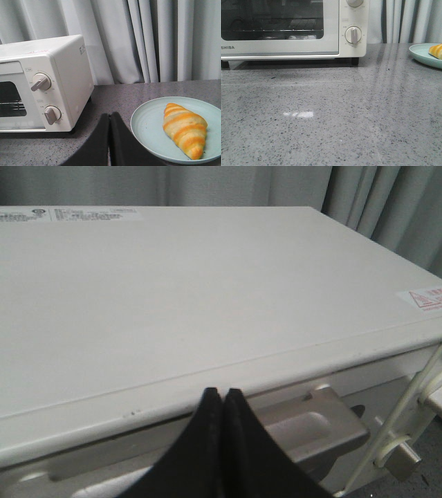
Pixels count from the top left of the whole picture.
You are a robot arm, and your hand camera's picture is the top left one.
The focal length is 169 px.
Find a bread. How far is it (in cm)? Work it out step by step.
Position in the image: (185, 128)
Opposite edges: (176, 145), (193, 112)
Size in pixels = √((193 - 176)² + (145 - 112)²) = 37 px
Actual size ≈ 7.3 cm
Depth = focal length · actual size / size in pixels = 169 · 7.3 / 37 = 33.3 cm
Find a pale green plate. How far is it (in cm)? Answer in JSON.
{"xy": [148, 127], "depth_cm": 39.2}
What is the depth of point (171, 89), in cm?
54.4
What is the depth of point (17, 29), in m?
0.654
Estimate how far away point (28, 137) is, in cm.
43.2
